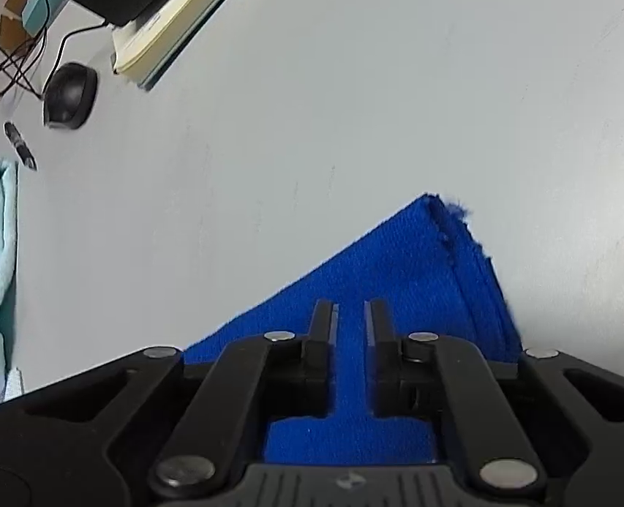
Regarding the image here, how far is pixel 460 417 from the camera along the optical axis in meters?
0.07

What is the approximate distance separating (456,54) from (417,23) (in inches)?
1.15

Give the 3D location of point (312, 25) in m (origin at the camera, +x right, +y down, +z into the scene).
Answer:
(-0.001, -0.126, 0.285)

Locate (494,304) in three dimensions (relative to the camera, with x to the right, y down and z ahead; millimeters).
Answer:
(69, 21, 200)

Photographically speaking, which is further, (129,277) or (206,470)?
(129,277)

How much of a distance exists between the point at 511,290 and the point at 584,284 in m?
0.03

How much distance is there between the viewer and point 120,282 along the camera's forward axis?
1.244 feet

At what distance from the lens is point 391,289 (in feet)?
0.72

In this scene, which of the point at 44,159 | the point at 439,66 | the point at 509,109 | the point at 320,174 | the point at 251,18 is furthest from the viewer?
the point at 44,159

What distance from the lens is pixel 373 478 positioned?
59mm

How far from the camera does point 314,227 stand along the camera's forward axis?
0.27 m

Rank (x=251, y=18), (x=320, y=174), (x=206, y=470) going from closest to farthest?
(x=206, y=470)
(x=320, y=174)
(x=251, y=18)

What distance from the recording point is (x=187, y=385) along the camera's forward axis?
0.297 feet

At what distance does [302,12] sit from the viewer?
0.954ft

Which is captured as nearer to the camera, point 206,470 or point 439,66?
point 206,470

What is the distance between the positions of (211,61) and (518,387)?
0.31 meters

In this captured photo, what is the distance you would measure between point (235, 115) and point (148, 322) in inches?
5.83

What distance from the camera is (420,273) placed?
0.701ft

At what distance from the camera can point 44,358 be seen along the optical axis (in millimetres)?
459

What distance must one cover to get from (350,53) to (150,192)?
0.580ft

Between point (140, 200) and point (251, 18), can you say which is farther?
point (140, 200)

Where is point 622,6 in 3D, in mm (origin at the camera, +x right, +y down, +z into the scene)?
(126, -97, 178)

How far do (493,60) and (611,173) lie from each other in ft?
0.24
